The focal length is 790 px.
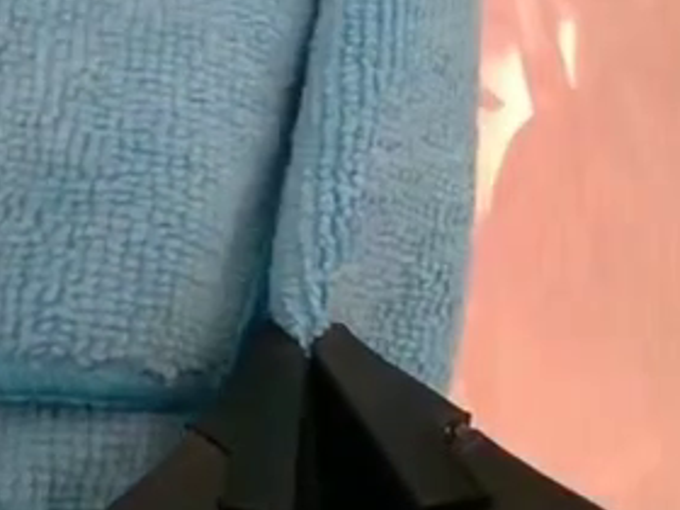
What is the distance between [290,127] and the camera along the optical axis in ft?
0.41

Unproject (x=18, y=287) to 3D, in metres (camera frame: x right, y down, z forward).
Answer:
(-0.040, 0.004, 0.093)

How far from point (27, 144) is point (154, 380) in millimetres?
35

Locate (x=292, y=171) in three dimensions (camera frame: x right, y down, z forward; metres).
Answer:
(-0.008, -0.013, 0.118)

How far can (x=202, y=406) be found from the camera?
10.7 centimetres

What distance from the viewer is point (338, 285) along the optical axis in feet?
0.37

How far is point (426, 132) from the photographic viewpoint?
0.13m

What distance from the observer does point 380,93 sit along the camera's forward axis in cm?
12.5

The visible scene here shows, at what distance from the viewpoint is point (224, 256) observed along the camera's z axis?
111 mm

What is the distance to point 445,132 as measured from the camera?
0.437 ft

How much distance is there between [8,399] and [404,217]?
0.06 m

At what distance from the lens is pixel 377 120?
12.3 centimetres

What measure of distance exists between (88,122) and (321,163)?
0.114 ft

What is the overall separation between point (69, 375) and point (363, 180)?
51 millimetres

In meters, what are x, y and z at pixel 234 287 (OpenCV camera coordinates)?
(-0.015, 0.005, 0.112)

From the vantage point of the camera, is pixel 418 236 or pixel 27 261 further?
pixel 418 236

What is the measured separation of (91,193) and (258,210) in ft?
0.09

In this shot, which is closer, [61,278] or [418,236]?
[61,278]

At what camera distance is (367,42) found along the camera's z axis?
0.13m
